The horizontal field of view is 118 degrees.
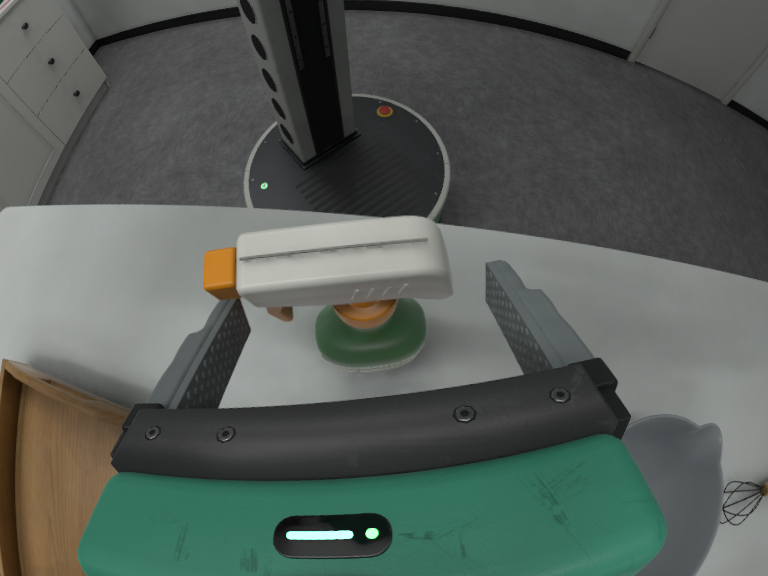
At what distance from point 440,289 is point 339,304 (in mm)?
41

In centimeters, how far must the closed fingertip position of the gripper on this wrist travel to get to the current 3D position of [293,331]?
19.8

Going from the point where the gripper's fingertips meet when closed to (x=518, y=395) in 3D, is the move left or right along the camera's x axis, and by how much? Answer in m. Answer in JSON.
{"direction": "right", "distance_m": 0.038}

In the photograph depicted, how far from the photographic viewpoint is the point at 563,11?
4.613 feet

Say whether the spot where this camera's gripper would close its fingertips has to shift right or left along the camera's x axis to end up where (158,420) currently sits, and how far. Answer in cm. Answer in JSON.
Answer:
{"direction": "left", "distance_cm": 4.5}

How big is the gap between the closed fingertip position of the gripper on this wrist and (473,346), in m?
0.204

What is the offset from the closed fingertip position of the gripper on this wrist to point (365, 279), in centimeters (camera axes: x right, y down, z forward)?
(0.3, -0.7, -3.9)

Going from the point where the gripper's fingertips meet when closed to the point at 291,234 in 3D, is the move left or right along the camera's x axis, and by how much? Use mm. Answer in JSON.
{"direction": "left", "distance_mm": 23}

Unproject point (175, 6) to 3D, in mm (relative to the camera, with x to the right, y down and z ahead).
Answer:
(-1235, -1668, 1507)

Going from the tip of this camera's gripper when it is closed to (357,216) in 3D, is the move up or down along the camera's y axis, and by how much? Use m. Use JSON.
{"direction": "up", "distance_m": 0.078}

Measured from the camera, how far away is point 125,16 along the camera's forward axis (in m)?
1.494

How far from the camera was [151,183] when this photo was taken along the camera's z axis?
1276 millimetres

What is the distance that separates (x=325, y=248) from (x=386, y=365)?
0.539 ft

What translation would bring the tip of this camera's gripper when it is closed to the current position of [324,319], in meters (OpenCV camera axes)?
(-0.029, 0.016, 0.074)

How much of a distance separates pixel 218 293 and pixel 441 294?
8.9 centimetres

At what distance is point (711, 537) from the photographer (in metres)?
0.175

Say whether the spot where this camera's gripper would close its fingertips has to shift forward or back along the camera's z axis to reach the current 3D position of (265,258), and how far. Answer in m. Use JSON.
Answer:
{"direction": "back", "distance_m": 0.040}

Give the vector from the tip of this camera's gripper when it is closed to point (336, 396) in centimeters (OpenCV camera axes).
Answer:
(-3.3, 9.4, 16.1)

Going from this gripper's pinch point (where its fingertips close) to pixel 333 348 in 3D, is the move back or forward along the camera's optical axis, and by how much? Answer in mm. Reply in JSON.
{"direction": "forward", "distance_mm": 74}

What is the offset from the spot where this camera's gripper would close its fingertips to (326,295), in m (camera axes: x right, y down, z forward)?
(-0.011, -0.002, -0.029)
